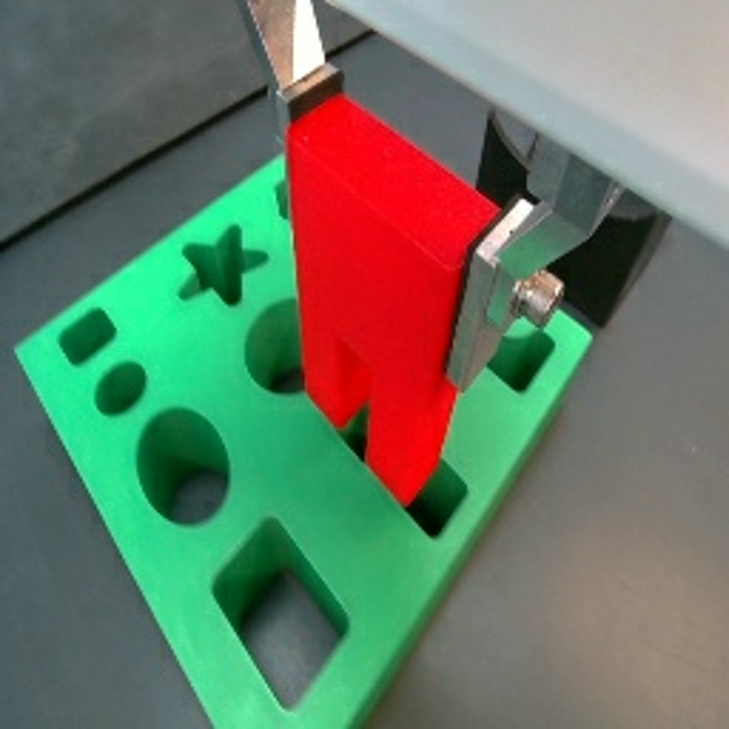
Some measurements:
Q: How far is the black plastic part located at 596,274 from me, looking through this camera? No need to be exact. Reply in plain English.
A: The depth is 30 centimetres.
